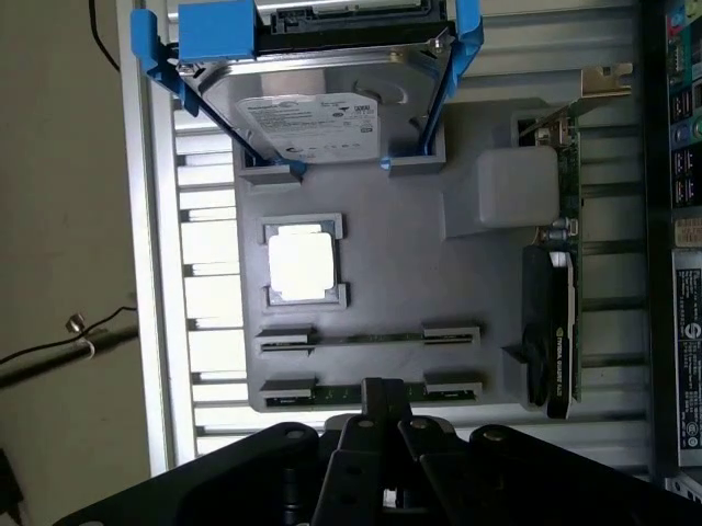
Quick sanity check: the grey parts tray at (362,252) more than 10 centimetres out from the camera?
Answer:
yep
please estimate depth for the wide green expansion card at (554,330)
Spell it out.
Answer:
twenty-two centimetres
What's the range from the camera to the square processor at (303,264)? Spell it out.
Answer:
twenty-nine centimetres
